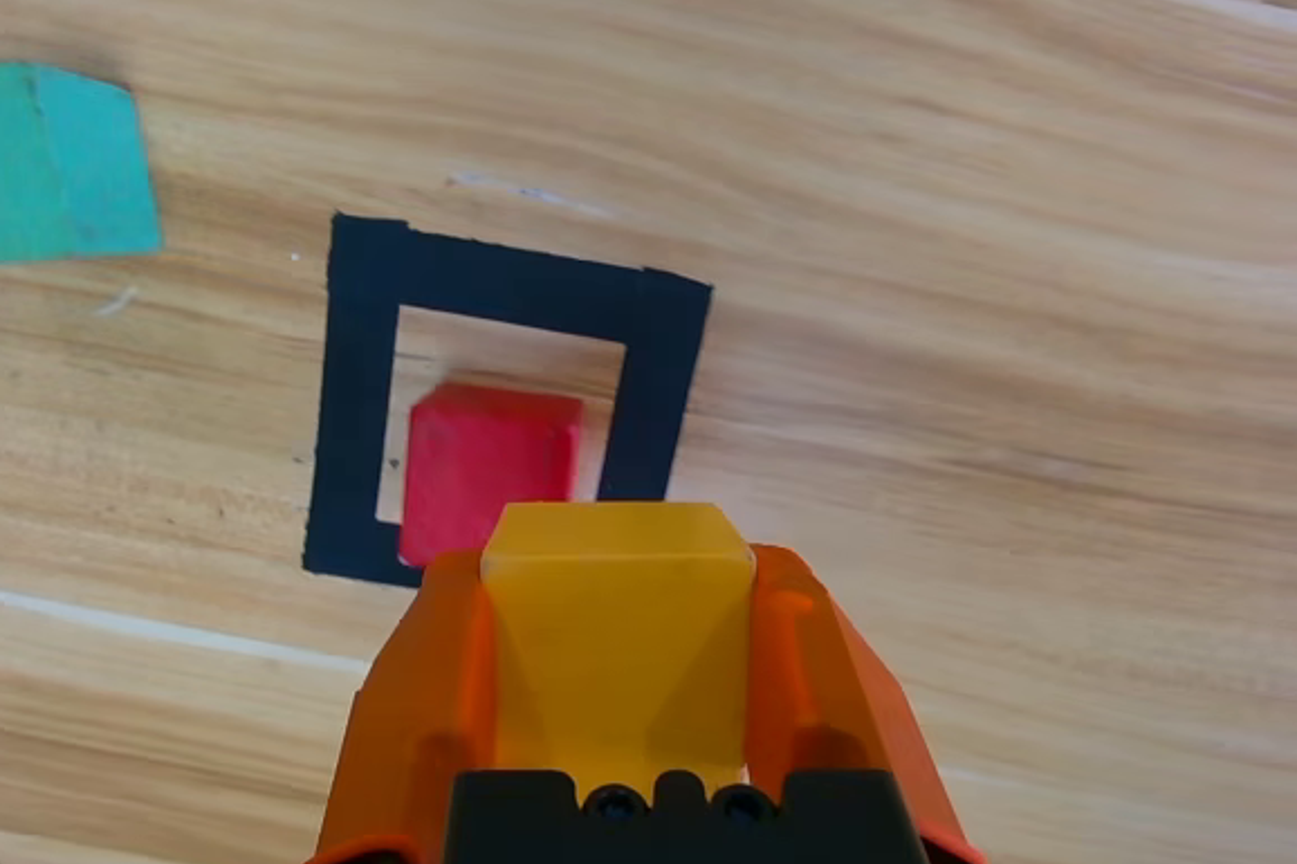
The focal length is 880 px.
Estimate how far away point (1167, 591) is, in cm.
25.5
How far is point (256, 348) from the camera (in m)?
0.245
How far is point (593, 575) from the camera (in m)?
0.130
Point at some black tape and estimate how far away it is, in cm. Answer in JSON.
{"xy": [387, 265], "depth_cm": 23.6}
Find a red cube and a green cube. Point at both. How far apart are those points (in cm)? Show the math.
Red cube: at (492, 449), depth ≈ 21.1 cm
Green cube: at (12, 162), depth ≈ 19.3 cm
Difference in the image plane ≈ 12.2 cm
Depth difference = 21.1 - 19.3 = 1.8 cm
Total distance = √(difference in the image plane² + depth difference²) = √(12.2² + 1.8²) = 12.3 cm
